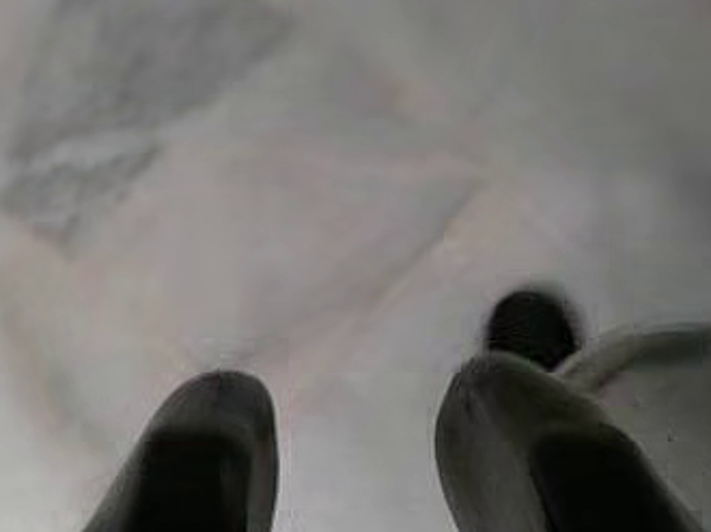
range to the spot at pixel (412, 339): 64.5 cm
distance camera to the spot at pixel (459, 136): 64.7 cm
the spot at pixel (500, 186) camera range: 64.4 cm
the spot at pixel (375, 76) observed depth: 65.4 cm
